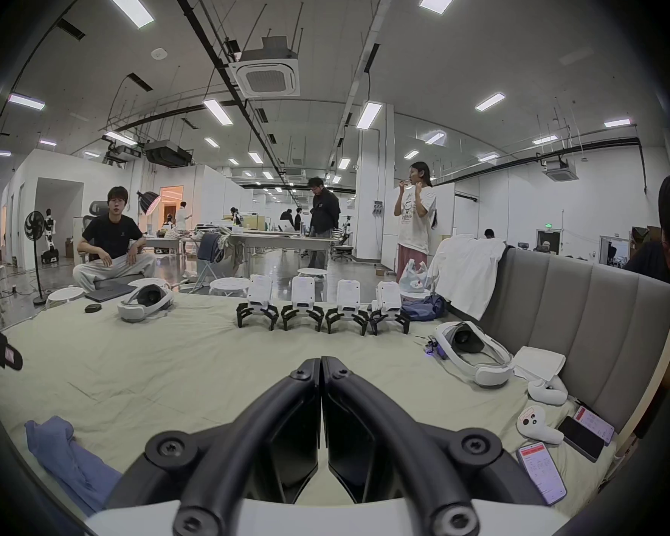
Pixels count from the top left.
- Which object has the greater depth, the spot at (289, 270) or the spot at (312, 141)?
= spot at (312, 141)
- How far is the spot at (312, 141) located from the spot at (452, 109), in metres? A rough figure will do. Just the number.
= 5.1
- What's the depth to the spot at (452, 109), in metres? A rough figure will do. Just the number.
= 4.8
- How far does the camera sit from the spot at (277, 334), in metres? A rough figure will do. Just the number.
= 0.7
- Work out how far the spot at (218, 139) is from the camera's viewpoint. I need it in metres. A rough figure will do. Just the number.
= 6.1
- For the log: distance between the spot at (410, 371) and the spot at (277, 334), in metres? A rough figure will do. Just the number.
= 0.5
